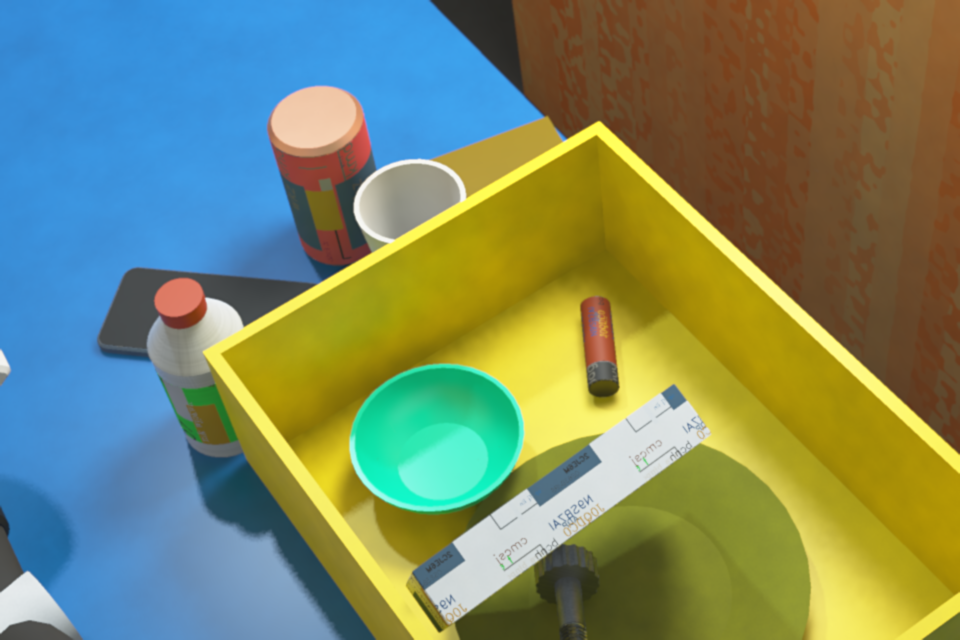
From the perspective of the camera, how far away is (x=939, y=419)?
5.290 feet

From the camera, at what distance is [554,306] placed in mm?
1159

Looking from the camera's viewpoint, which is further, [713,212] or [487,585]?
[713,212]

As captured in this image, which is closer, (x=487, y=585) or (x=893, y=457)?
(x=487, y=585)

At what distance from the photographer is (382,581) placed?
0.91 m

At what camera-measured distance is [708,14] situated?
160.8 cm

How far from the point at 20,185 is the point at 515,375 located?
1.436 ft

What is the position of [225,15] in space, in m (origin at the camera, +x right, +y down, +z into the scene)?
(-0.211, -0.253, 1.389)

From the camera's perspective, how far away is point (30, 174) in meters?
1.30

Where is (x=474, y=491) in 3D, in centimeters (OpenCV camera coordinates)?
(-0.3, 10.9, 106.2)

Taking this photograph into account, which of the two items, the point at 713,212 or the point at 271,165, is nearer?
the point at 271,165

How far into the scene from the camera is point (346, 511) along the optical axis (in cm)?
107.6

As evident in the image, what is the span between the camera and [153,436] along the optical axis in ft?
3.72

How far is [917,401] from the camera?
1633mm

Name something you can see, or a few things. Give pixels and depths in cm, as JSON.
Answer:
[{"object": "bowl", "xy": [437, 438], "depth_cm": 109.4}, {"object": "box", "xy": [555, 508], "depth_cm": 90.6}]

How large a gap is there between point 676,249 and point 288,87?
1.305 feet

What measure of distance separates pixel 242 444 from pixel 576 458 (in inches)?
10.73

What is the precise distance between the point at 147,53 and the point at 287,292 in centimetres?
30.3
